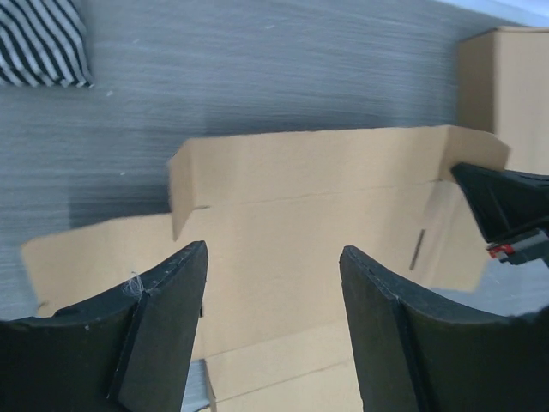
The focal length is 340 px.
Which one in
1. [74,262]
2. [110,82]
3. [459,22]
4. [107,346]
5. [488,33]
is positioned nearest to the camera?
[107,346]

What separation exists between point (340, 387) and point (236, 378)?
14.7 cm

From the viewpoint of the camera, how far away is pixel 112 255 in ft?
0.860

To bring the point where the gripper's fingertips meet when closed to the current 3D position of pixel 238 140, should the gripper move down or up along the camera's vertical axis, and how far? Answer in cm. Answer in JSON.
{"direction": "up", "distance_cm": 6.9}

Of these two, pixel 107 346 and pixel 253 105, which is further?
pixel 253 105

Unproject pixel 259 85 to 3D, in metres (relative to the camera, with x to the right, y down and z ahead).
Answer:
(-0.016, -0.126, 0.345)

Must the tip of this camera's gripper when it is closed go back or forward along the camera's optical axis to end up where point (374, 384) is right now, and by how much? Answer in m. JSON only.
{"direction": "back", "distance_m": 0.053}

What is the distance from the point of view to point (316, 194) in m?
0.307

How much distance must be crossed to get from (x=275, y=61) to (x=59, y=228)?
0.862 ft

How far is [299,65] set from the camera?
0.358 m

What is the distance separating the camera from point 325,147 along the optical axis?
29.1cm

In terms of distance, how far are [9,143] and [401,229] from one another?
0.378 m

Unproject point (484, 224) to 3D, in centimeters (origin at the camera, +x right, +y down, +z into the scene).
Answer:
(19.7, 1.6, 31.3)

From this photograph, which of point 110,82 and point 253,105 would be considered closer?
point 110,82

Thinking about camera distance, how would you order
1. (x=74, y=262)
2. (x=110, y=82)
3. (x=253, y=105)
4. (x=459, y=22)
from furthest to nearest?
1. (x=459, y=22)
2. (x=253, y=105)
3. (x=110, y=82)
4. (x=74, y=262)

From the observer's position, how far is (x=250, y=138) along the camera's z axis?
262 millimetres

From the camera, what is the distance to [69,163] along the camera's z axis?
29.3cm

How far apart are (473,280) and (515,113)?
213 mm

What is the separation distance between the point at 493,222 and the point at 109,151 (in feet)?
1.174

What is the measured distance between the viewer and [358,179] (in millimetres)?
316

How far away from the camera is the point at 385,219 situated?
350 millimetres

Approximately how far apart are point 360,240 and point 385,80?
198mm

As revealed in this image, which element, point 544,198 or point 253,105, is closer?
point 544,198

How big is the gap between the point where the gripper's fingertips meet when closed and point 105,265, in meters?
0.174

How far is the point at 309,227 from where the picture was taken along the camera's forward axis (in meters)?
0.321

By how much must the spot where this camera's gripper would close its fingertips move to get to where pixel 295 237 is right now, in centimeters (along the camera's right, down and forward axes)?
(2.2, 1.1, 17.2)

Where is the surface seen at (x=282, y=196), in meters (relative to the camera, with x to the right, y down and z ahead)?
(0.007, -0.009, 0.296)
